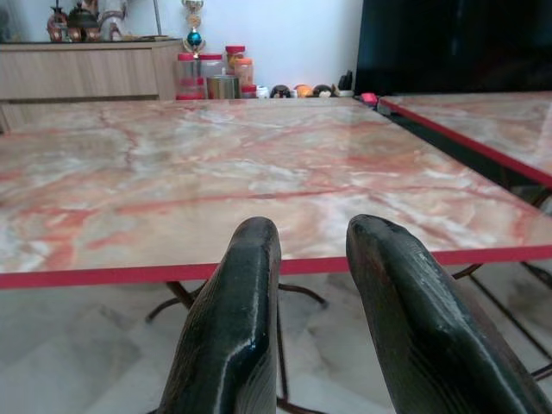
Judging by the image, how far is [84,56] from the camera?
1.142 metres

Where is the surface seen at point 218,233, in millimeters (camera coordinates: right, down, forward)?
(-65, 35, 383)

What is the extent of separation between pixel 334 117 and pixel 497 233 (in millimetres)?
578

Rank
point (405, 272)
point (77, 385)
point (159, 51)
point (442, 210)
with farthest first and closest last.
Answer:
point (159, 51) > point (77, 385) > point (442, 210) > point (405, 272)

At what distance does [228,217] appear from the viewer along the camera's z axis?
16.31 inches

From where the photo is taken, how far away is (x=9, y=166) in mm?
551

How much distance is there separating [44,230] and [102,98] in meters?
0.988

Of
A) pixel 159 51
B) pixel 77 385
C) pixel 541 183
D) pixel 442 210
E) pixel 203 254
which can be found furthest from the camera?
pixel 159 51

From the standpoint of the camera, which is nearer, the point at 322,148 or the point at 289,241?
the point at 289,241

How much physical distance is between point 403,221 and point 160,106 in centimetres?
81.2

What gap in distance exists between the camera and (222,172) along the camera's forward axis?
0.539 metres

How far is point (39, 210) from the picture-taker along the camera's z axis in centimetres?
42.1

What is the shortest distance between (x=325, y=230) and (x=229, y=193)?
153 mm

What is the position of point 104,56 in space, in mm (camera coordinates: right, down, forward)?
(-578, -482, 1149)

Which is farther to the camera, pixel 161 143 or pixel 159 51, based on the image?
pixel 159 51

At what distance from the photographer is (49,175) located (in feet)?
1.707

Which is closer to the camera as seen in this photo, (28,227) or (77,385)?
(28,227)

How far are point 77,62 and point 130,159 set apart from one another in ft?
2.625

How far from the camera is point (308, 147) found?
65.7 centimetres

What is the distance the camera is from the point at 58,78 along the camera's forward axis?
1.166 meters

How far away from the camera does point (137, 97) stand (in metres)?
1.219

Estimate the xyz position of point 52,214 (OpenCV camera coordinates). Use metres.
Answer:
(-0.271, 0.016, 0.412)

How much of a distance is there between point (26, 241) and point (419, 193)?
1.538 ft
